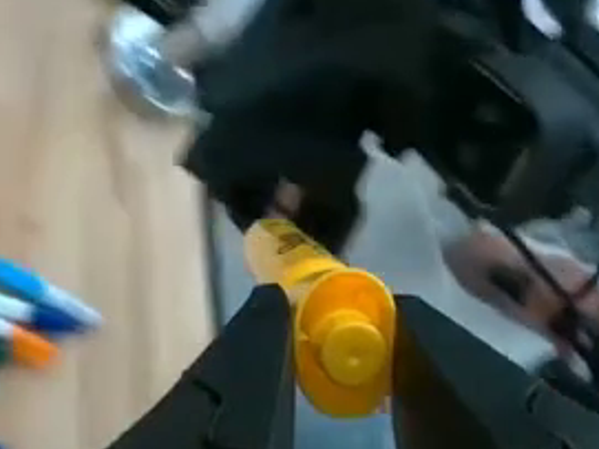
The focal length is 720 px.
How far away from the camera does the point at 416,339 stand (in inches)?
3.51

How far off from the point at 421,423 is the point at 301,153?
0.16 m

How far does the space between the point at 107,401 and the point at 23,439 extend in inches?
2.73

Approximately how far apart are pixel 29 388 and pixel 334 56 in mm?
279

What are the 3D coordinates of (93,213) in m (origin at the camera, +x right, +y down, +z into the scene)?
(-0.144, -0.008, 0.499)

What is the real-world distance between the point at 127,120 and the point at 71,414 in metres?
0.25

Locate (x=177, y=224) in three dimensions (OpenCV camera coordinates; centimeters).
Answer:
(-10.0, 0.0, 58.6)

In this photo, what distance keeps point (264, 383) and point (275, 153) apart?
0.541ft

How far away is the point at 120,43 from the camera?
1.893 ft

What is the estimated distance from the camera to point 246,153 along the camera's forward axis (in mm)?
229

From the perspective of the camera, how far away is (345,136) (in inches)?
9.92

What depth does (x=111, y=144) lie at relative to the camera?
21.52 inches

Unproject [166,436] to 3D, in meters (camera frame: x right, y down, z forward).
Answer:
(-0.012, 0.019, 0.064)

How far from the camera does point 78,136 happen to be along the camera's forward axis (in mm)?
515

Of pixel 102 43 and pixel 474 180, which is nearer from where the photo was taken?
pixel 474 180

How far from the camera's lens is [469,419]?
7.1cm

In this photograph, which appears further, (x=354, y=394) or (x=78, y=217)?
(x=78, y=217)

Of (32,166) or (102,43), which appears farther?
(102,43)

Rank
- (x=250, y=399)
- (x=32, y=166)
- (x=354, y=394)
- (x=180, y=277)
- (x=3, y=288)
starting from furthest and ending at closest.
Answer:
(x=180, y=277)
(x=32, y=166)
(x=3, y=288)
(x=354, y=394)
(x=250, y=399)

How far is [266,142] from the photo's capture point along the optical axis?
0.23 meters

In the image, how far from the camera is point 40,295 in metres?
0.41

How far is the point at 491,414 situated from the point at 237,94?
0.512ft

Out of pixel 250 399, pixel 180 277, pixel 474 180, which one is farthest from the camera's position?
pixel 180 277
